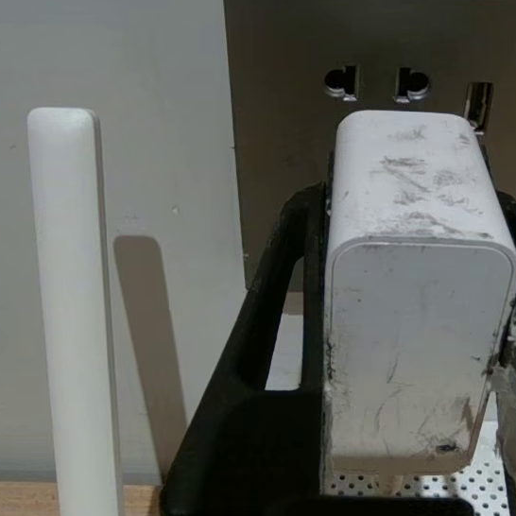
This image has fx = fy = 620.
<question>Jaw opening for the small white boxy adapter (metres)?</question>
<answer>0.030</answer>
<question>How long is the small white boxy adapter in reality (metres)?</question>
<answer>0.070</answer>
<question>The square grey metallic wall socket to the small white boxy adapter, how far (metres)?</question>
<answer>0.066</answer>
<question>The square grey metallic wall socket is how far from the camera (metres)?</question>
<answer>0.139</answer>
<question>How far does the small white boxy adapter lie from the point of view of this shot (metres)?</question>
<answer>0.095</answer>
